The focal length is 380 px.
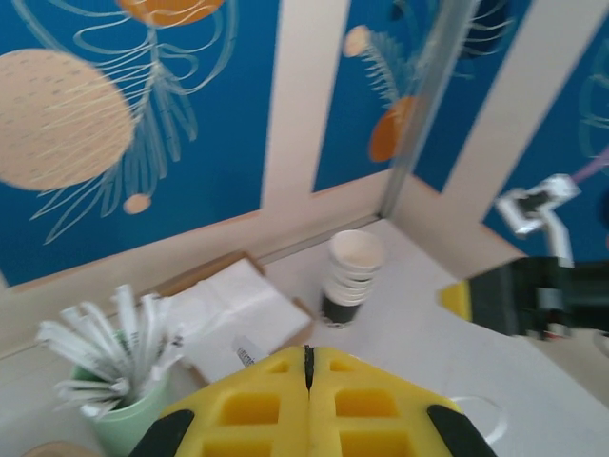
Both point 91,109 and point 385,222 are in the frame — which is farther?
point 385,222

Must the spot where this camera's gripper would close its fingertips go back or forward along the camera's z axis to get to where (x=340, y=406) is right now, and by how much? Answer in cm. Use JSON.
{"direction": "back", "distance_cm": 2.3}

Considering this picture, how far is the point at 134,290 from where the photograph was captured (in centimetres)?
67.0

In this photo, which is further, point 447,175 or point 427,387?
point 447,175

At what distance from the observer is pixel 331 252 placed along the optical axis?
0.594 metres

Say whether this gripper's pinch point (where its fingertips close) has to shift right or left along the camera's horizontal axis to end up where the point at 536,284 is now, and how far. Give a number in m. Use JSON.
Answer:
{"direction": "right", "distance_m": 0.182}

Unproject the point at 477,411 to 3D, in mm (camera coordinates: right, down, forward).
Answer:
(290, 309, 625)

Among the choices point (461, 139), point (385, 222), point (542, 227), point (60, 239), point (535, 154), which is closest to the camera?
point (542, 227)

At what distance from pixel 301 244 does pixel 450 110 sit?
17.47 inches

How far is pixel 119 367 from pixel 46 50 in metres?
0.371

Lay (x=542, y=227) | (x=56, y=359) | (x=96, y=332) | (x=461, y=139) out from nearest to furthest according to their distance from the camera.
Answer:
(x=542, y=227)
(x=96, y=332)
(x=56, y=359)
(x=461, y=139)

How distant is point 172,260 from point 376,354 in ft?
1.340

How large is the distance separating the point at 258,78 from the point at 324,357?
545 millimetres

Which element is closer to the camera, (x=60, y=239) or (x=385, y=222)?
(x=60, y=239)

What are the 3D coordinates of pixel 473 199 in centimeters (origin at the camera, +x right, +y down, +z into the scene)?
(37.1, -6.3, 82.1)

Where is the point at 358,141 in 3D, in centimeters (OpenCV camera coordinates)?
(11.3, -18.4, 79.8)

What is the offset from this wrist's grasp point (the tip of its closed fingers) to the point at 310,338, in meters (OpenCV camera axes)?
(0.009, 0.167, 0.590)

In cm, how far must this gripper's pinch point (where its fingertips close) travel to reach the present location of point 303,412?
3.2

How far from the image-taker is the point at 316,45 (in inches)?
23.15

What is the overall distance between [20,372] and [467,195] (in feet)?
2.909

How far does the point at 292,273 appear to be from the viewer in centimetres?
79.7

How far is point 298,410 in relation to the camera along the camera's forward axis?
0.206ft

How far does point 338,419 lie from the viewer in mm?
61

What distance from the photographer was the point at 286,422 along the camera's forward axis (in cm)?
6.0

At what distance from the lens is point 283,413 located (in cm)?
6.2

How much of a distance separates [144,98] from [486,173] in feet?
2.172

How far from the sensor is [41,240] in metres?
0.510
